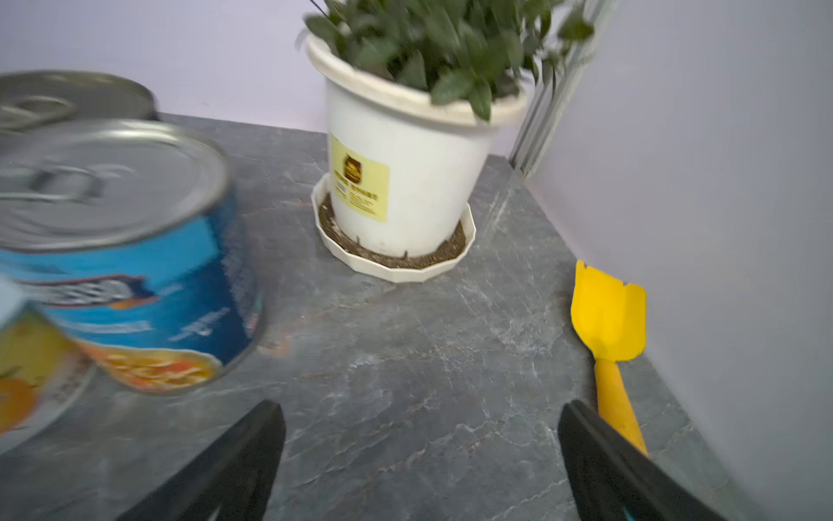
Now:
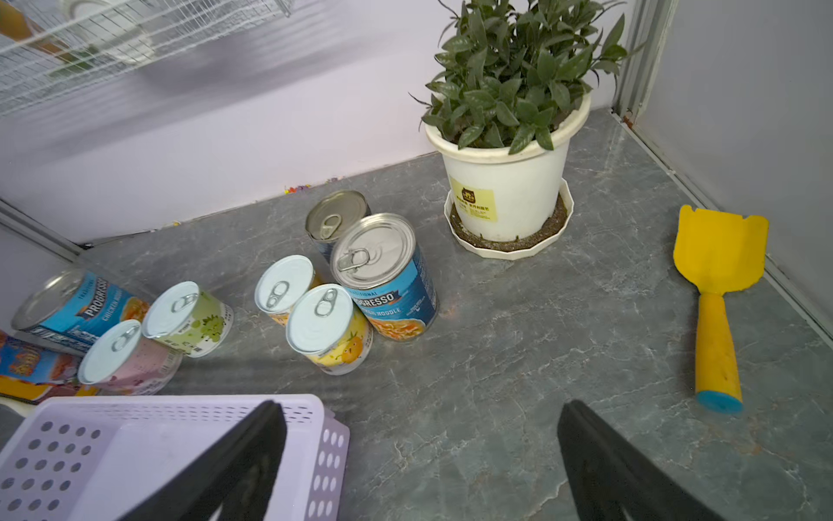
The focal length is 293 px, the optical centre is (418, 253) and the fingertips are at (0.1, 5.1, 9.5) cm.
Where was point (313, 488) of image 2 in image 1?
out of view
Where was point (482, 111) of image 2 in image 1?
[404, 22]
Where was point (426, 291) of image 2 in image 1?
[235, 299]
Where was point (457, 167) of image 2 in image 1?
[345, 116]
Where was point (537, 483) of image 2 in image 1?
out of view
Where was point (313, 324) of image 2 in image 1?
out of view
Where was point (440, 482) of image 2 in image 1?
out of view
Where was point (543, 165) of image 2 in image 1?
[463, 153]
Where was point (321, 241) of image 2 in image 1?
out of view
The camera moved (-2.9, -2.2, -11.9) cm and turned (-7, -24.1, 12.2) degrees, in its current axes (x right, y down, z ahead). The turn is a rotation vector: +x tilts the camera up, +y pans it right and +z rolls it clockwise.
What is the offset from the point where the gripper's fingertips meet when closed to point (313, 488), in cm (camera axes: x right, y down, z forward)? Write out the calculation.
In image 1: out of view, so can't triangulate
Depth ≈ 22.5 cm
Right of the camera ≈ -8.1 cm
Down from the camera ≈ 16.9 cm
From the fingertips = (right, down, depth) - fingertips = (-8.1, 16.9, 22.5) - (0.1, 5.1, 9.5) = (-8.2, 11.8, 13.0) cm
Between the fingers? no
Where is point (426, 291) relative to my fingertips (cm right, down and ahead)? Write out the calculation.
In image 1: (235, 299)
Lens distortion: small
With the camera's turn undone = (235, 299) rotated by (7, 24.1, -12.2) degrees = (386, 279)
Parallax in x = 386 - 426 = -40 px
Pixels from centre = 386 - 418 = -32 px
Depth = (focal length * move right - pixels from centre * move ahead) / parallax = (293 * (-2.9) - (-32) * (-11.9)) / (-40) = (-849.7 - 380.8) / (-40) = -1230.5 / (-40) = 30.8 cm
Right of the camera ≈ 0.9 cm
Down from the camera ≈ 3.7 cm
From the fingertips = (right, down, depth) - fingertips = (0.9, 3.7, 30.8) - (0.1, 5.1, 9.5) = (0.8, -1.4, 21.3) cm
Between the fingers? no
